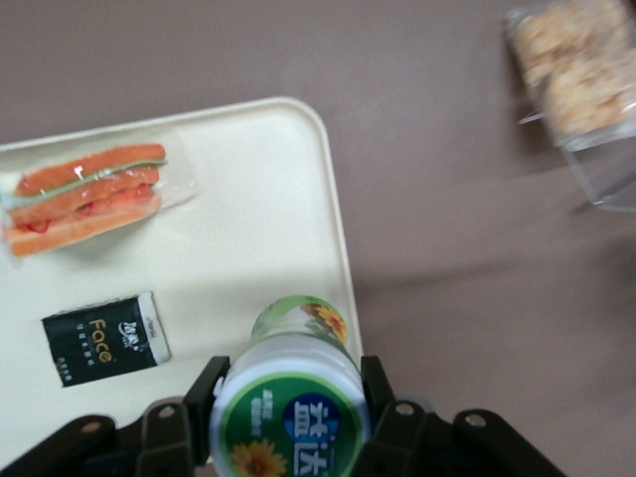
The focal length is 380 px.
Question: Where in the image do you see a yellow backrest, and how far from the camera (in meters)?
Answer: I don't see a yellow backrest.

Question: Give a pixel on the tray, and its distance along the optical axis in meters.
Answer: 238,249, 0.297 meters

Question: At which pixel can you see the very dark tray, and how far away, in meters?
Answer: I can't see the very dark tray here.

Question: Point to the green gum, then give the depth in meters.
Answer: 292,393, 0.123 meters

